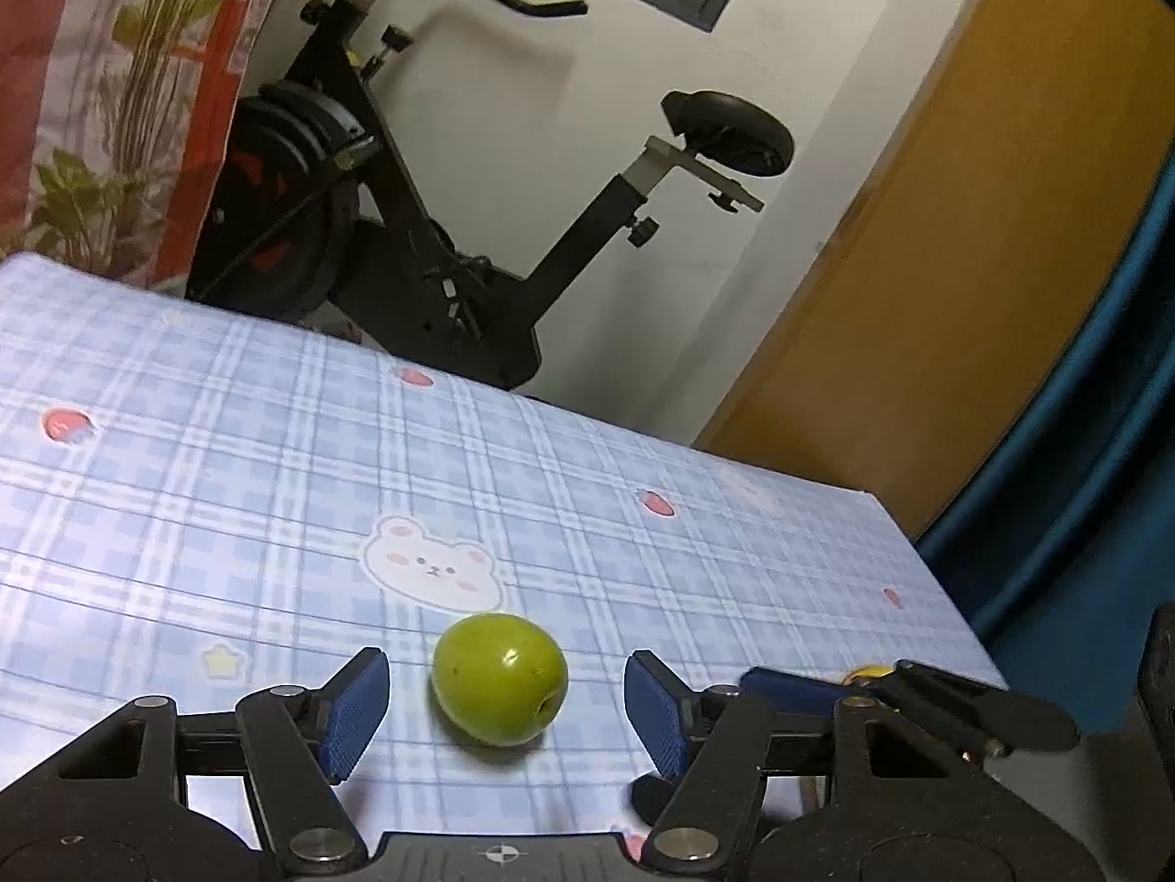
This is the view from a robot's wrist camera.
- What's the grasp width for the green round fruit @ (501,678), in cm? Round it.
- 5 centimeters.
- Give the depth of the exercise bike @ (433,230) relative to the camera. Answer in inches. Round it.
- 31 inches.
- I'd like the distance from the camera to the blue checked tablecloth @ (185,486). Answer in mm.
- 247 millimeters.
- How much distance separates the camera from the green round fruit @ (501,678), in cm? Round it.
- 20 centimeters.
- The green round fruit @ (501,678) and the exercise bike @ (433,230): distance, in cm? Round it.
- 74 centimeters.
